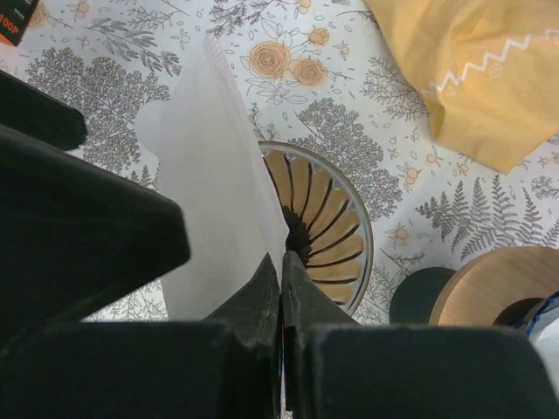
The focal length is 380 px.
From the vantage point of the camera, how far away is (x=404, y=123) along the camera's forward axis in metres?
0.369

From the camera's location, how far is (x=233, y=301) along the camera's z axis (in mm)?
91

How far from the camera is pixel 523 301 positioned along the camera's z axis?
20.9cm

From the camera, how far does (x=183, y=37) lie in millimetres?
374

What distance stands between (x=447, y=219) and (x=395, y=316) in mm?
107

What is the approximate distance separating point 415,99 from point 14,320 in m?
0.382

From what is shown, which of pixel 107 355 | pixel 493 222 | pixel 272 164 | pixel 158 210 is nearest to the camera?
pixel 107 355

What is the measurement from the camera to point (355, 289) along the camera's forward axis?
194 mm

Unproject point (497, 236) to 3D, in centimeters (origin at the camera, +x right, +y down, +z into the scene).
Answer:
(21.0, 2.6, 35.9)

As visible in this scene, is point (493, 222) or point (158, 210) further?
point (493, 222)

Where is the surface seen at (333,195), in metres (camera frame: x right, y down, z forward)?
(0.030, -0.007, 0.208)

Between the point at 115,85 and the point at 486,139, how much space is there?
1.135 ft

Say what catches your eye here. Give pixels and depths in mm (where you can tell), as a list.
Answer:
- clear ribbed glass dripper [325,223]
- white paper coffee filter [217,175]: 134 mm

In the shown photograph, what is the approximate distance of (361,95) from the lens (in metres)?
0.371

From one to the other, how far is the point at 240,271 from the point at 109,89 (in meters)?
0.303

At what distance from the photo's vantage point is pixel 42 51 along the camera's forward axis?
1.212 feet

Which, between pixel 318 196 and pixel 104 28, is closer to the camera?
pixel 318 196

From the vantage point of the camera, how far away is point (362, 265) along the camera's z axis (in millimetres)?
195
